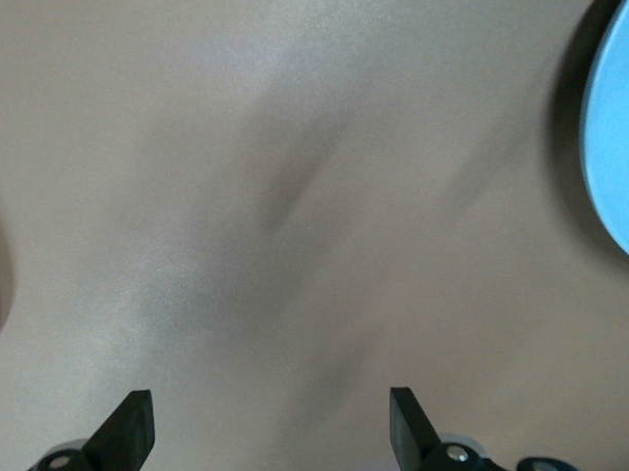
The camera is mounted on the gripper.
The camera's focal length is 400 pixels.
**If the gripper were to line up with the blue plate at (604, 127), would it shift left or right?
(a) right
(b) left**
(a) right

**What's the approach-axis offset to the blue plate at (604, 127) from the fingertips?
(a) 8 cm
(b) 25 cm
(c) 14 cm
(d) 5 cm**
(d) 5 cm

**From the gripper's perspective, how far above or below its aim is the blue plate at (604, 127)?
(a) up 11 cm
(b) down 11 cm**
(a) up 11 cm

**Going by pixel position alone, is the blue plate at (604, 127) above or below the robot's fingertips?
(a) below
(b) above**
(b) above

